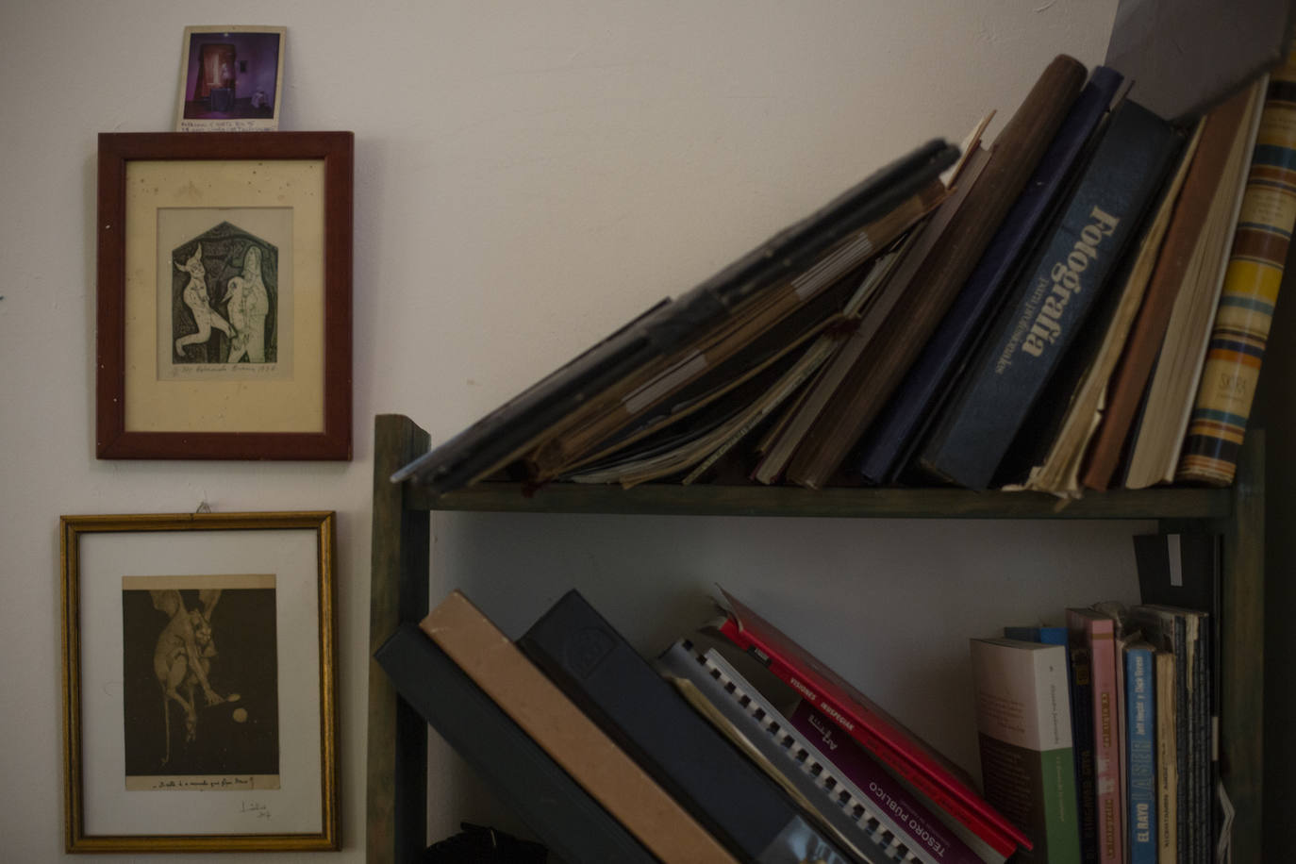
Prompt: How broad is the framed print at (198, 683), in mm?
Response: about 235mm

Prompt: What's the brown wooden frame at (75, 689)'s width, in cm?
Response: about 23.7cm

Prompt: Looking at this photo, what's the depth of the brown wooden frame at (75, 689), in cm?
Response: about 97.3cm

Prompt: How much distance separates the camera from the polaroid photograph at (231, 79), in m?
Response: about 0.996m

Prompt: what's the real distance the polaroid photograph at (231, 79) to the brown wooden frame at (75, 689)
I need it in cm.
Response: about 55.7cm

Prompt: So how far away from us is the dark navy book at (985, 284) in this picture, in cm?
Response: about 78.0cm

